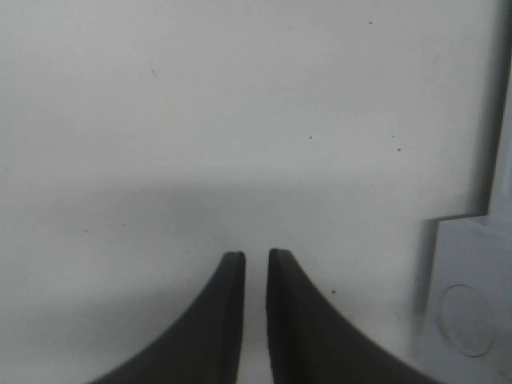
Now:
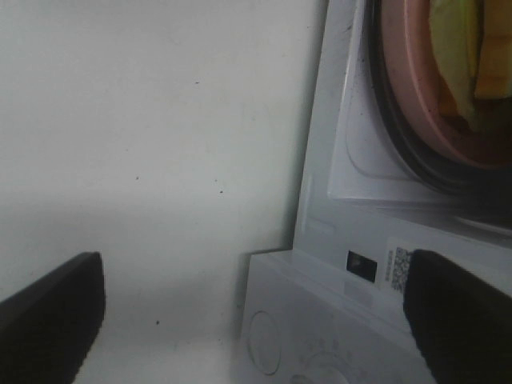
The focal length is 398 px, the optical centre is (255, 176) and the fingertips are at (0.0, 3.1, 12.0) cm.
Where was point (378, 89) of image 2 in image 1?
out of view
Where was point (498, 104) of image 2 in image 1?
out of view
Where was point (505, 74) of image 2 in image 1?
out of view
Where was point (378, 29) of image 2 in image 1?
out of view
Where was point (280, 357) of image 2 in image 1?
[493, 338]
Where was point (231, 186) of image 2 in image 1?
[410, 142]
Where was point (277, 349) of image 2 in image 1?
[487, 329]
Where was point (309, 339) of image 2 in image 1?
out of view
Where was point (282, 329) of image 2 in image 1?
[495, 306]
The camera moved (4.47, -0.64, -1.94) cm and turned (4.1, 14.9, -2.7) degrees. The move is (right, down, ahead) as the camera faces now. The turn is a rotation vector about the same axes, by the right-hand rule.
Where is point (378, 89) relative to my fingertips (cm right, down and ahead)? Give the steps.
In image 1: out of view, so can't triangulate
Estimated depth ≈ 27.2 cm
Right of the camera = (x − centre x) × depth / focal length = (378 − 255) × 27.2 / 398 = 8.4 cm
Down from the camera = (y − centre y) × depth / focal length = (89 − 176) × 27.2 / 398 = -5.9 cm
Offset = (right, down, depth) − fingertips = (8.4, -5.9, 27.2) − (0.0, 3.1, 12.0) = (8.4, -9.0, 15.2) cm
Is that point where the fingertips would close? no
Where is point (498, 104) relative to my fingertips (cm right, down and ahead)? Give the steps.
In image 1: out of view, so can't triangulate
Estimated depth ≈ 28.8 cm
Right of the camera ≈ 17.3 cm
Down from the camera ≈ -5.1 cm
Offset = (right, down, depth) − fingertips = (17.3, -5.1, 28.8) − (0.0, 3.1, 12.0) = (17.3, -8.2, 16.8) cm
Is that point where the fingertips would close? no
